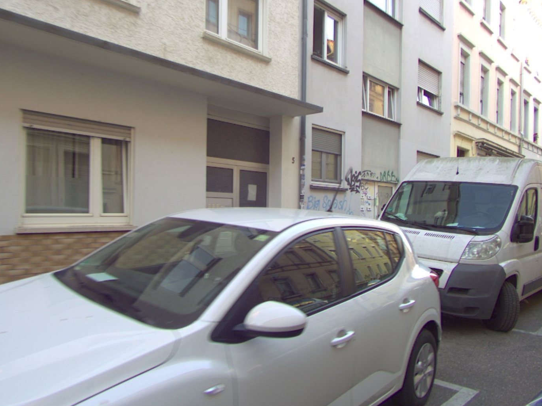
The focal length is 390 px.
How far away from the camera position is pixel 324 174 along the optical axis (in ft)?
29.7

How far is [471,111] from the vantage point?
15.4m

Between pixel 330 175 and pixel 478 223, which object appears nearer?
pixel 478 223

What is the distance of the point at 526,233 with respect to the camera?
19.0 ft

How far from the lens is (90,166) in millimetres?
5019

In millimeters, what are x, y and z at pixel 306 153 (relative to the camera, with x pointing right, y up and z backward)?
(691, 973, -8247)

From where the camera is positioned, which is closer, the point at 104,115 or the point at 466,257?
the point at 104,115

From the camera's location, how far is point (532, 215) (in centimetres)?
590

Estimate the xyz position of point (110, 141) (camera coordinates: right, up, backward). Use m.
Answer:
(-2.40, 0.88, -5.63)

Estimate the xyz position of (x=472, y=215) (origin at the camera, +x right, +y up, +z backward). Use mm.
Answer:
(2870, -174, -6103)

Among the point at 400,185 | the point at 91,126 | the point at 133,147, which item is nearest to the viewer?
the point at 91,126

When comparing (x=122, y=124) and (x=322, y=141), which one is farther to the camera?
(x=322, y=141)

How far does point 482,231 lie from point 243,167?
155 inches

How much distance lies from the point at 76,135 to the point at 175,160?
147 cm

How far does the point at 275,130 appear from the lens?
7.97m

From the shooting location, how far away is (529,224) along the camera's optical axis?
19.2ft

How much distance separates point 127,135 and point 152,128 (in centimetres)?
42

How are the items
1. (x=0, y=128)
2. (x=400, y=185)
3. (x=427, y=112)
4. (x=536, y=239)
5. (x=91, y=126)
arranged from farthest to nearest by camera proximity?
(x=427, y=112) > (x=400, y=185) > (x=536, y=239) > (x=91, y=126) > (x=0, y=128)

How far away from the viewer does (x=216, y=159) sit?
698 centimetres

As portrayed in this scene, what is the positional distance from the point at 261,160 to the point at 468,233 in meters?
3.78

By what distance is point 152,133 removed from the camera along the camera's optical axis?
5682 mm

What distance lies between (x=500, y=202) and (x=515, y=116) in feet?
52.3

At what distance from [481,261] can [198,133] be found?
14.3 ft
